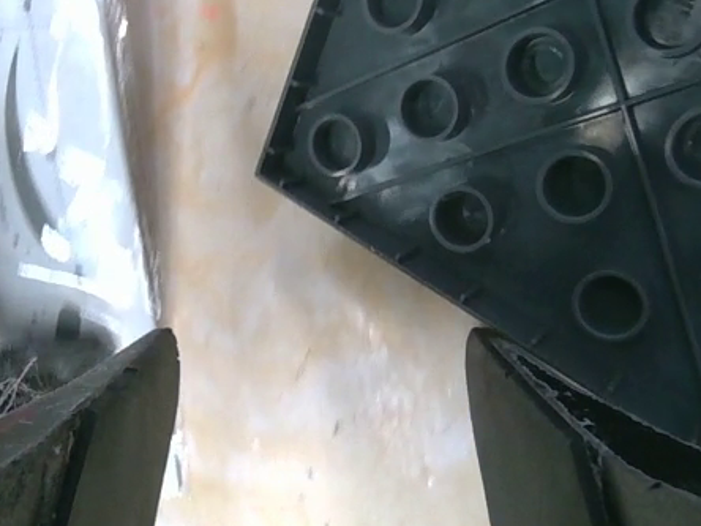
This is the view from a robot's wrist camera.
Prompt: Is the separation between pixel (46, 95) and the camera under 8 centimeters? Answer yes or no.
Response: No.

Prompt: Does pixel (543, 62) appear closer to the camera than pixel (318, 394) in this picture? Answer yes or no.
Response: Yes.

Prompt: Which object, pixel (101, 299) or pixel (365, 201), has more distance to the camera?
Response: Pixel (101, 299).

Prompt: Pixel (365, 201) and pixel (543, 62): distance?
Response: 4.8 centimeters.

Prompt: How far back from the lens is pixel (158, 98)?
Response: 18.5 centimeters.

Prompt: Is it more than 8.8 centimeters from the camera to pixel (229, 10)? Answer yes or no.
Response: Yes.

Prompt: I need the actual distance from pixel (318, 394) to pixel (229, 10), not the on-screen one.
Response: 10.0 centimeters.

